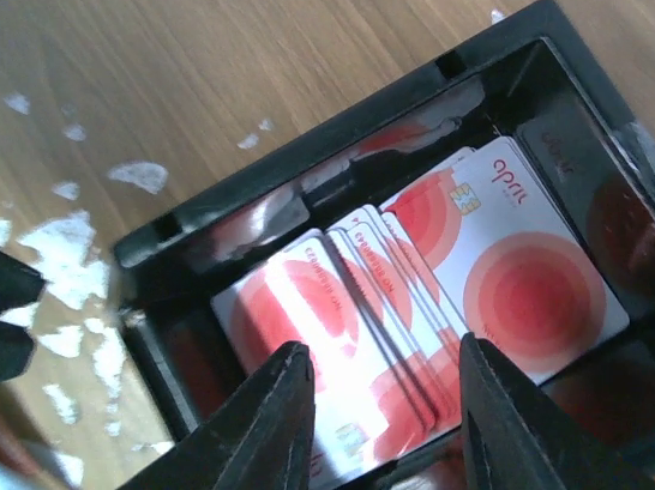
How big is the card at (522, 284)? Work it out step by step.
Real size ≈ 8.7 cm
Edges: (447, 169), (572, 359)
Size in the image = √((572 - 447)² + (359 - 169)²) = 227 px
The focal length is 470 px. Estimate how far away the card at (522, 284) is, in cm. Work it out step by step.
Distance = focal length × real size / size in the image = 470 × 8.7 / 227 = 18.0 cm
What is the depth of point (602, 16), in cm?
20.7
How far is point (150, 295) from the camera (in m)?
0.155
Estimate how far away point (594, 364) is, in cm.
17.4
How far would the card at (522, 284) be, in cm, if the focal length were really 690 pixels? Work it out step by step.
Distance = focal length × real size / size in the image = 690 × 8.7 / 227 = 26.4 cm
